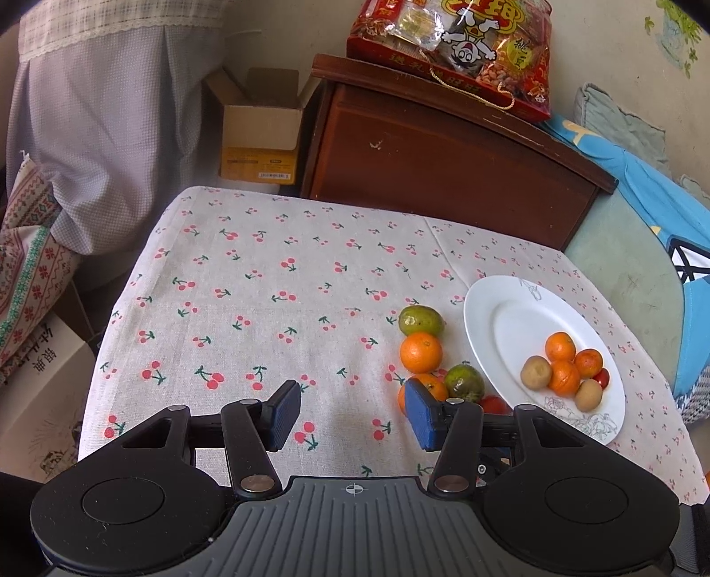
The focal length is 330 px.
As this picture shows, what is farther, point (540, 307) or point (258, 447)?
point (540, 307)

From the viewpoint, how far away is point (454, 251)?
0.369m

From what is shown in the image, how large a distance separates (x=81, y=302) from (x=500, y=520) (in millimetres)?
598

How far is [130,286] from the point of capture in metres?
0.213

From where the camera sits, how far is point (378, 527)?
0.050m

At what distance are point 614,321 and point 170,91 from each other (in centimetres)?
70.4

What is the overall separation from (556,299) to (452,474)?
0.349m

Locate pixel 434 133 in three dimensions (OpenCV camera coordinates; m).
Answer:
(0.095, -0.211, 0.356)

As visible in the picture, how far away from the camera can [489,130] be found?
351 millimetres

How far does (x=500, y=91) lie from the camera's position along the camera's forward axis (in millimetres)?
452

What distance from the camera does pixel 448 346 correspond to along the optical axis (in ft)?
0.838

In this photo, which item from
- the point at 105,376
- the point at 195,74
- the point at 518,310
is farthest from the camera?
the point at 195,74

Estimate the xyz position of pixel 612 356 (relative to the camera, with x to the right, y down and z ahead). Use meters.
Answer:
(0.319, 0.061, 0.319)

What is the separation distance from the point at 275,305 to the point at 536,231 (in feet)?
1.437

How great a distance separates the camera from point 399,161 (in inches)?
15.02

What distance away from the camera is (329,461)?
0.168 metres

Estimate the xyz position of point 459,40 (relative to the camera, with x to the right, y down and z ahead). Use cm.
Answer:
(17.5, -45.1, 40.5)

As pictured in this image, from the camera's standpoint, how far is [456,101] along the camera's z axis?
316mm

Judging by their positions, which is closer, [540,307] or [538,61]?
[540,307]

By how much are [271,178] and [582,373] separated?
0.520m

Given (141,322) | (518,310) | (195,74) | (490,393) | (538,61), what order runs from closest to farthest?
(141,322) < (490,393) < (518,310) < (195,74) < (538,61)

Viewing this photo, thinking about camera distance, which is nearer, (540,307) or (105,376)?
(105,376)

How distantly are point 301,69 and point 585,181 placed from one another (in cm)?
62.3
